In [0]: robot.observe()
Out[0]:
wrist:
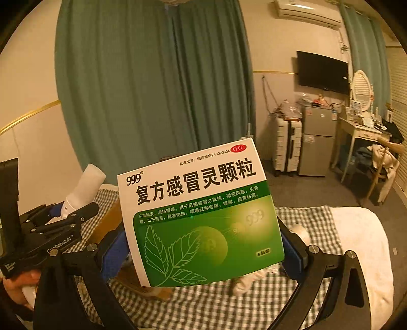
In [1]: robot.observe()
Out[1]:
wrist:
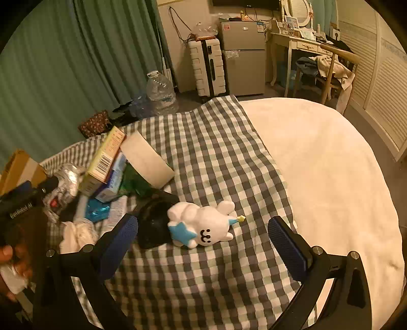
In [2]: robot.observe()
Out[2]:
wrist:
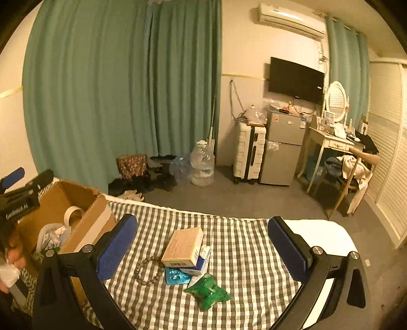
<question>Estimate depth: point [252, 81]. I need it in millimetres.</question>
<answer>about 1505 mm</answer>
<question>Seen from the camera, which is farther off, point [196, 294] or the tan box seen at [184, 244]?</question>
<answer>the tan box seen at [184, 244]</answer>
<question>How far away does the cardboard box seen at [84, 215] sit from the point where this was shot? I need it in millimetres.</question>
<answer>about 233 mm</answer>
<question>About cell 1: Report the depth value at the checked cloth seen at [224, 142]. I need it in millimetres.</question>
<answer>about 240 mm</answer>
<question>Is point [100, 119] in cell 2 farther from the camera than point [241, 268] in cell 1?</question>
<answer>yes</answer>
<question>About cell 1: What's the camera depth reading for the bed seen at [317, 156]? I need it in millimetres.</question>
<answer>about 200 mm</answer>
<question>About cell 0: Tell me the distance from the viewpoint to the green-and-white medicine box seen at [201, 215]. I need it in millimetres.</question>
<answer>about 84 mm</answer>
